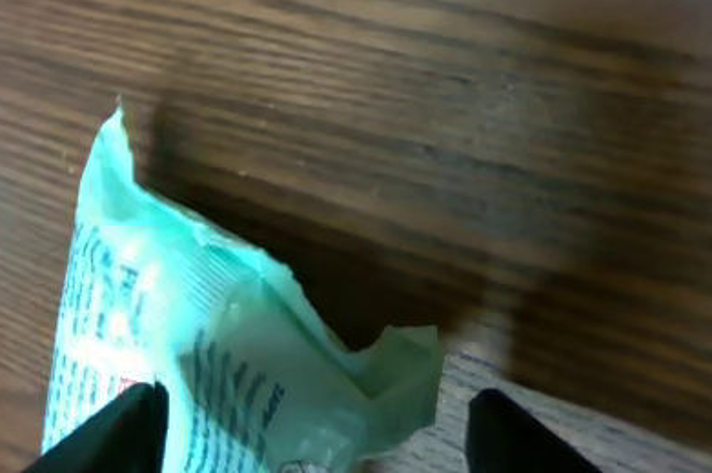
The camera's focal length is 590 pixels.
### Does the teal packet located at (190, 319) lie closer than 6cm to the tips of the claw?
yes

